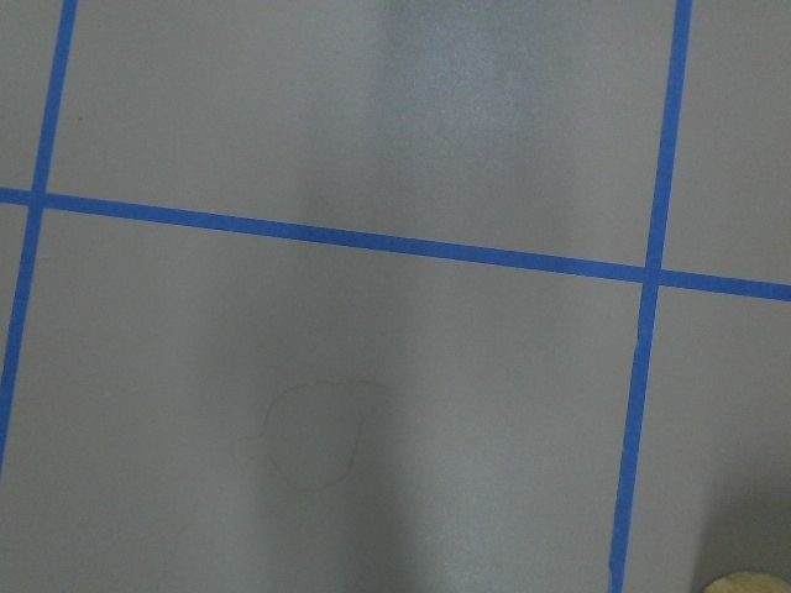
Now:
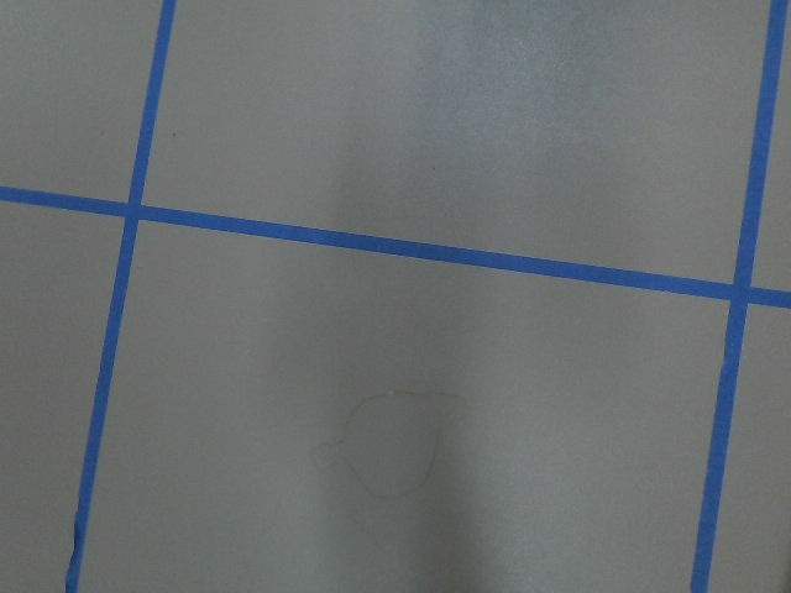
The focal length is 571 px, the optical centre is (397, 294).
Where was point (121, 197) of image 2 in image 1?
[24, 184]
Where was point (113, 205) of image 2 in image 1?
[14, 193]
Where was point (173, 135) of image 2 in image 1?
[80, 119]
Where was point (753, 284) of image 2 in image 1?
[663, 267]
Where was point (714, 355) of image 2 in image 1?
[628, 336]
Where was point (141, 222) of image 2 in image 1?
[46, 211]
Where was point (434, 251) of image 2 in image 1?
[354, 238]
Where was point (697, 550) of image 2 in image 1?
[615, 528]
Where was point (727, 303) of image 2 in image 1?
[639, 285]
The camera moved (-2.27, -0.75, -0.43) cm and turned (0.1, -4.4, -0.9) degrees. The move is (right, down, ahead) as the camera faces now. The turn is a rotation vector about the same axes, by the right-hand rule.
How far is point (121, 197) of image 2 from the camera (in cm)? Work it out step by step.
Match in image 1: (24, 184)
Lens distortion: small
Without the rotation = (24, 184) rotated by (-0.1, 4.4, 0.9) degrees = (85, 185)
Shift in x = 85 - 121 = -36 px
Pixels from centre = 85 - 397 = -312 px
Depth = (focal length * move right - pixels from centre * move ahead) / shift = (571 * (-2.27) - (-312) * (-0.43)) / (-36) = (-1296.17 - 134.16) / (-36) = -1430.33 / (-36) = 39.7 cm
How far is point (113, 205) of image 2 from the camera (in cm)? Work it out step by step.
Match in image 1: (14, 193)
Lens distortion: small
Without the rotation = (14, 193) rotated by (-0.1, 4.4, 0.9) degrees = (76, 193)
Shift in x = 76 - 113 = -37 px
Pixels from centre = 76 - 397 = -321 px
Depth = (focal length * move right - pixels from centre * move ahead) / shift = (571 * (-2.27) - (-321) * (-0.43)) / (-37) = (-1296.17 - 138.03) / (-37) = -1434.2 / (-37) = 38.8 cm
